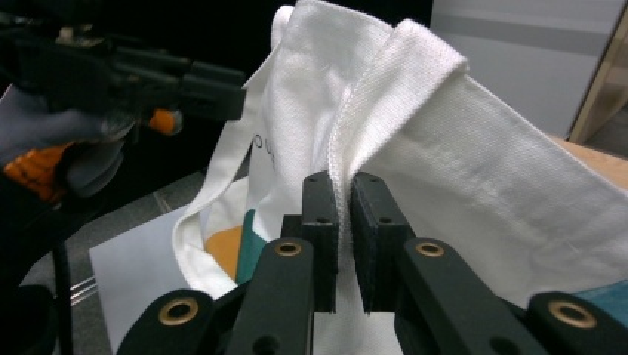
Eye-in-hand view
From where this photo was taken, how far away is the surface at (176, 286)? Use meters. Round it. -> I'd estimate 0.32 m.
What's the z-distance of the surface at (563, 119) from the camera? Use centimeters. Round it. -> Approximately 127 cm.
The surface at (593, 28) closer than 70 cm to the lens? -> nope
